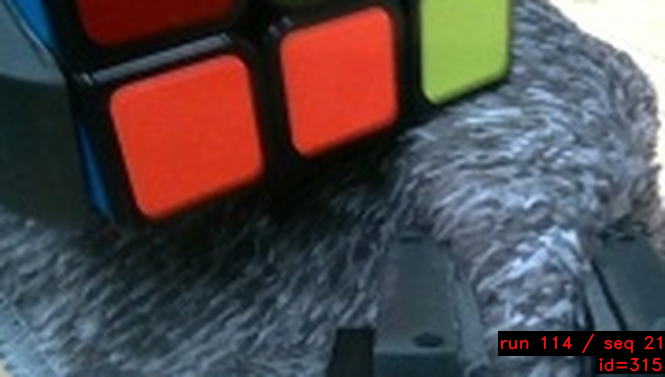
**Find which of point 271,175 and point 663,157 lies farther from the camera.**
point 663,157

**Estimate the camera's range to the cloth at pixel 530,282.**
around 8.7 centimeters

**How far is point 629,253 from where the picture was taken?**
around 8.9 centimeters

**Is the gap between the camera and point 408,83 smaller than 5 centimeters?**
no

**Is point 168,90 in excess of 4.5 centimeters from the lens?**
yes

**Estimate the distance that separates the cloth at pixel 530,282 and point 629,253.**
around 1.3 centimeters

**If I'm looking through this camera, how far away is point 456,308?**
around 8.1 centimeters

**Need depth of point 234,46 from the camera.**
around 8.4 centimeters

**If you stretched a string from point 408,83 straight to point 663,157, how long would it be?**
around 21.9 centimeters

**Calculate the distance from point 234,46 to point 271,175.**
around 1.7 centimeters

